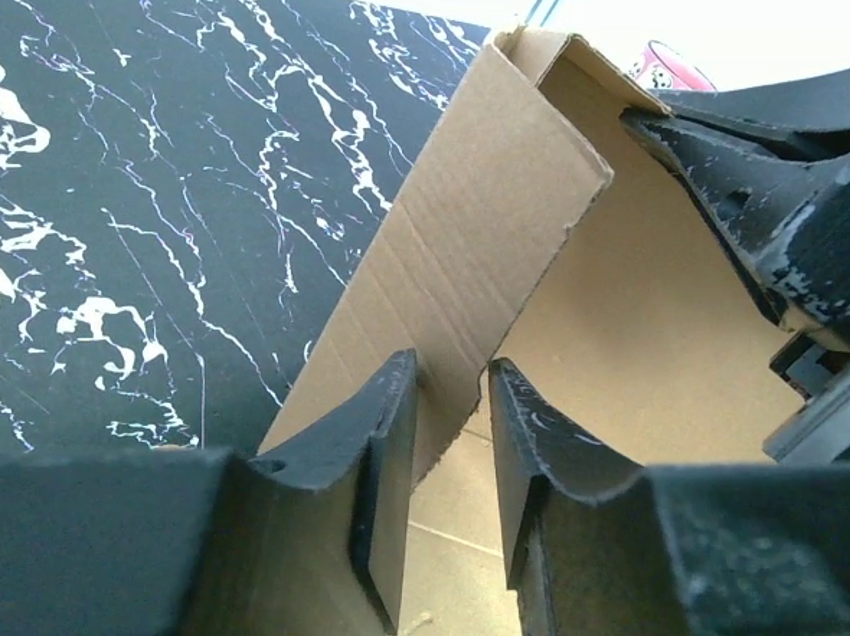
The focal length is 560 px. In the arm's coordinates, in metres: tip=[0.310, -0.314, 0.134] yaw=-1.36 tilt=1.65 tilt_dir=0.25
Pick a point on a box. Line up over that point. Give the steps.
Box: at (539, 242)
Where the gripper would land: (455, 370)
Gap right in the image ≈ -0.002 m
Gap up in the image ≈ 0.005 m
Image right, in the arm's axes = (cos(yaw), sin(yaw)) = (cos(-1.36), sin(-1.36)) = (0.209, -0.978)
Image up, in the arm's axes = (-sin(yaw), cos(yaw)) = (0.978, 0.209)
Move = gap right × image right + gap up × image up = -0.002 × (0.209, -0.978) + 0.005 × (0.978, 0.209) = (0.004, 0.003) m
Goal = tip + move = (0.310, -0.314) + (0.004, 0.003) = (0.314, -0.311) m
Distance to move = √(0.004² + 0.003²) = 0.005 m
Lined up before moving (within 0.02 m)? 0.005 < 0.02, so yes
